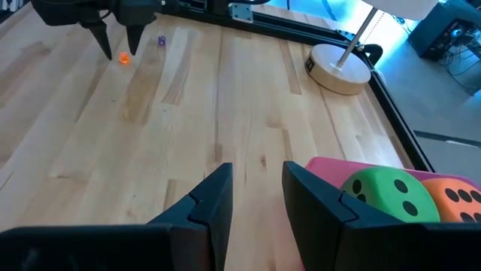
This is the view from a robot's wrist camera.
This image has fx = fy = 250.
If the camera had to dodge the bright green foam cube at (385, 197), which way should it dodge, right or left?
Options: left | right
left

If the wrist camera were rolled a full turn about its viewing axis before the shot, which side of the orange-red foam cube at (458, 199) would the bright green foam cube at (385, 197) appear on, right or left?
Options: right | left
left

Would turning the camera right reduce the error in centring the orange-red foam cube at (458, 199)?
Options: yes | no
yes

